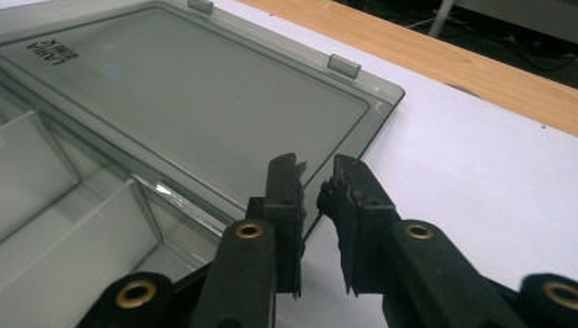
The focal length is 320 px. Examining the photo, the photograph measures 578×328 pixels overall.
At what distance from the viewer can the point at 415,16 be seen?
165.4 centimetres

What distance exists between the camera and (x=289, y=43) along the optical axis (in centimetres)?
21.2

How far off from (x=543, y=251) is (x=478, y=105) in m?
0.096

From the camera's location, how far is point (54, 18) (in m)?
0.194

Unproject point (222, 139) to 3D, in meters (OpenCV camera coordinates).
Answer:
(-0.031, -0.012, 0.147)

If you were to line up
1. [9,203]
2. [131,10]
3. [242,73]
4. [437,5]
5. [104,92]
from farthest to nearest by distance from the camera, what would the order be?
1. [437,5]
2. [131,10]
3. [242,73]
4. [104,92]
5. [9,203]

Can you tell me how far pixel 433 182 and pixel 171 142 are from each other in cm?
12.5

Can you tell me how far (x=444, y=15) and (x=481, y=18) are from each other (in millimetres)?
426

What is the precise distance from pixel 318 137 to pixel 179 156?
0.067 meters

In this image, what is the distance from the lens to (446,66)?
0.851ft

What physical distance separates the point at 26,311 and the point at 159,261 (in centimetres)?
3.3

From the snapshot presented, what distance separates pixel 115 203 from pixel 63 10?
0.178 meters

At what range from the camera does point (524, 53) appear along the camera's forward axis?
1.530m

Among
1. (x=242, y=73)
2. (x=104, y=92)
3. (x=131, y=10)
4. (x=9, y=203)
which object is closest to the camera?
(x=9, y=203)

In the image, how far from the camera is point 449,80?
0.247 meters

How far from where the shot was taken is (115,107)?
0.152 meters

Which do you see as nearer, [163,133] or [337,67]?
[163,133]

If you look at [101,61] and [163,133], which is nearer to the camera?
[163,133]

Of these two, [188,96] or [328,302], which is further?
[188,96]

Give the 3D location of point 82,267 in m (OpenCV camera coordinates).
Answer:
(-0.060, 0.030, 0.091)

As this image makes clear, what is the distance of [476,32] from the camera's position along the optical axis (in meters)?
1.599

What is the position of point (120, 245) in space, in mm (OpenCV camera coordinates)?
(-54, 26, 101)

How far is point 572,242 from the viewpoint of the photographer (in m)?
0.143
